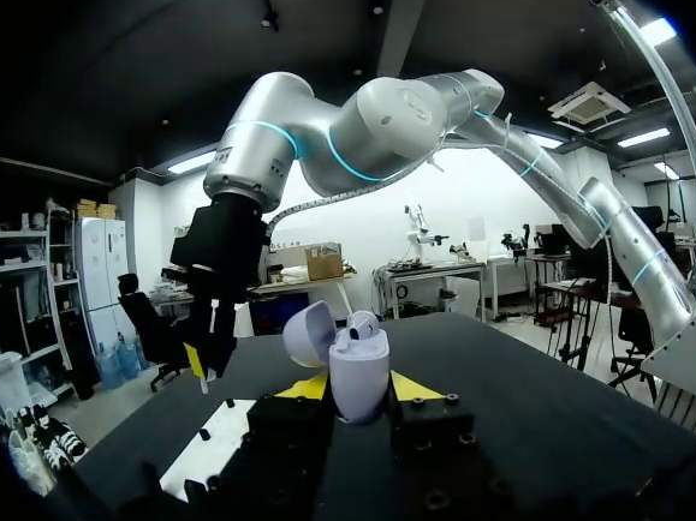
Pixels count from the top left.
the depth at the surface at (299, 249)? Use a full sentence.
The distance between the lens and the surface at (299, 249) is 2878 mm.
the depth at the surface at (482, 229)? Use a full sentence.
The distance between the lens and the surface at (482, 229) is 2630 mm.
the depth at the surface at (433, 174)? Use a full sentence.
The distance between the lens and the surface at (433, 174) is 3120 mm.
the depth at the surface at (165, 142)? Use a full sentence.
The distance between the lens and the surface at (165, 142) is 2665 mm.
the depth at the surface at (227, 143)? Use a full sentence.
The distance between the lens and the surface at (227, 143) is 231 mm.
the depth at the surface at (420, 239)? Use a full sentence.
The distance between the lens and the surface at (420, 239) is 2650 mm.
